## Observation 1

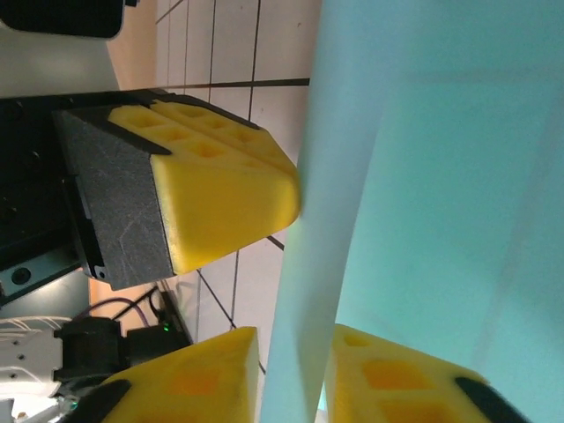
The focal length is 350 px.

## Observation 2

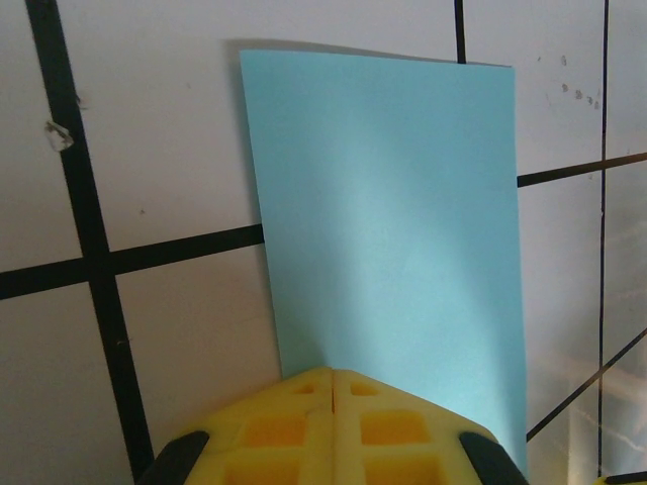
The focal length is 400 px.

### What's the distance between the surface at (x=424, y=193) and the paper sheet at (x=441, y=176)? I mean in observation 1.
About 0.9cm.

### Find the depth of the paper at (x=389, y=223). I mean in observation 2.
About 10.2cm.

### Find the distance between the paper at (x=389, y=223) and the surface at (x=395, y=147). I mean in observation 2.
About 2.0cm.

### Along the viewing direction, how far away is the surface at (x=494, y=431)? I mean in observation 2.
About 14.1cm.

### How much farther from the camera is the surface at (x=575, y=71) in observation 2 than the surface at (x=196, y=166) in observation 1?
6.3cm.

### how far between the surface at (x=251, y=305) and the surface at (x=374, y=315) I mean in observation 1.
About 13.5cm.

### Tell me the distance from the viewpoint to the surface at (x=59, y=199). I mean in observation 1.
About 11.7cm.

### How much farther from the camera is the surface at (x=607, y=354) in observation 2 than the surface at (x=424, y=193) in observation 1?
6.8cm.

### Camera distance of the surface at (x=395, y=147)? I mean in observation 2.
About 10.1cm.

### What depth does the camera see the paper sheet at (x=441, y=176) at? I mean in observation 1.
About 12.2cm.

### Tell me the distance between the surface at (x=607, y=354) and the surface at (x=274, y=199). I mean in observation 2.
About 20.1cm.

